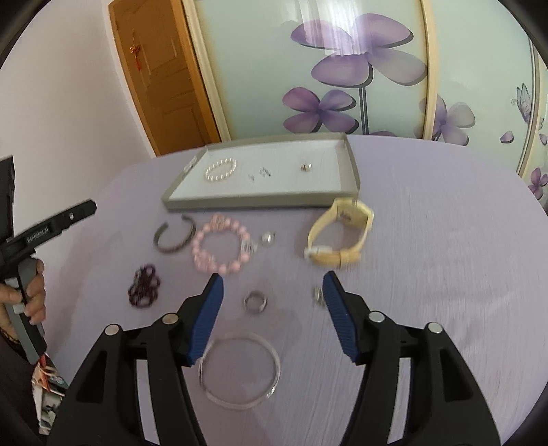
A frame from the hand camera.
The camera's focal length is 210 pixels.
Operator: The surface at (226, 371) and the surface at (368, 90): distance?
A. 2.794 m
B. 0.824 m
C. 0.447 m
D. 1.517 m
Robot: B.
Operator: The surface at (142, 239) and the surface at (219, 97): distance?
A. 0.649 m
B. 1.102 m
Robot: A.
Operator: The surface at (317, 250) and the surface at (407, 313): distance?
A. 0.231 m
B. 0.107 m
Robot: B.
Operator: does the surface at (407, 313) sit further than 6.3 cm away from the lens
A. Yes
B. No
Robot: A.
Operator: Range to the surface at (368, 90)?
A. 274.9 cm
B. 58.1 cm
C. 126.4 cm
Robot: B.
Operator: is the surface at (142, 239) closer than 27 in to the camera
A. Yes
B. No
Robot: A.
